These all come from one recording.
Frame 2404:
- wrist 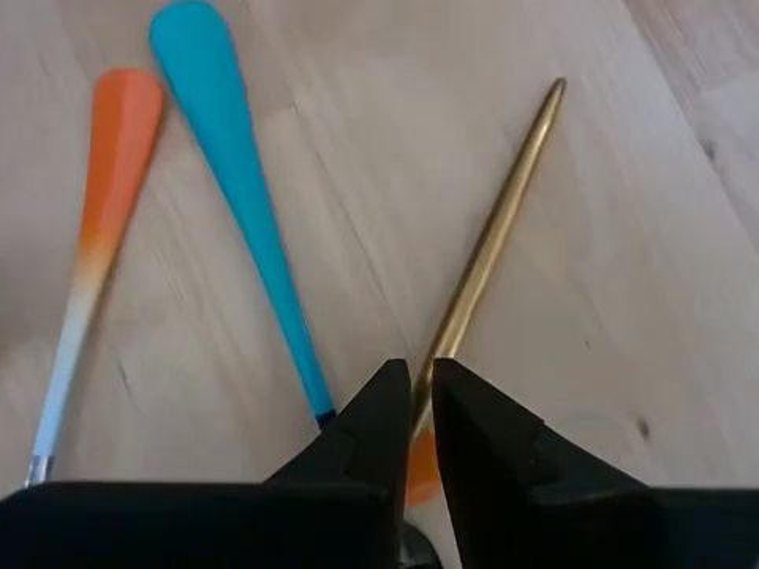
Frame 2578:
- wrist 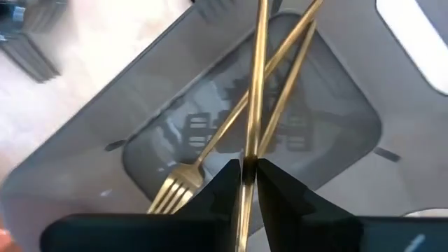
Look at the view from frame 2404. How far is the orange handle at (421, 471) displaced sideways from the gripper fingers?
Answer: Right 0.002 metres
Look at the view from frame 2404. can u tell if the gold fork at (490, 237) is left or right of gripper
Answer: Right
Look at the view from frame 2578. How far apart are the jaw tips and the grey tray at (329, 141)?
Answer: 0.092 metres
